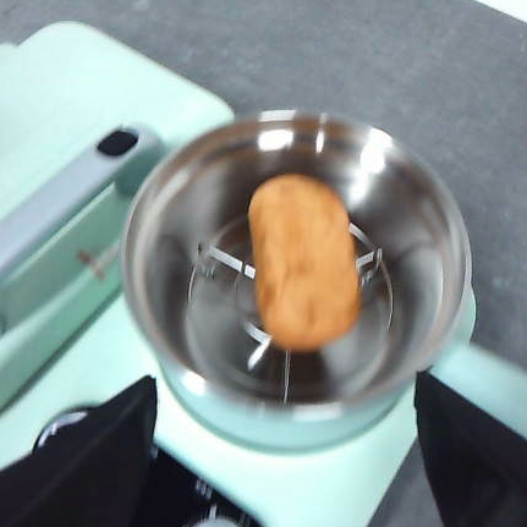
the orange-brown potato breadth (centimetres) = 4.7
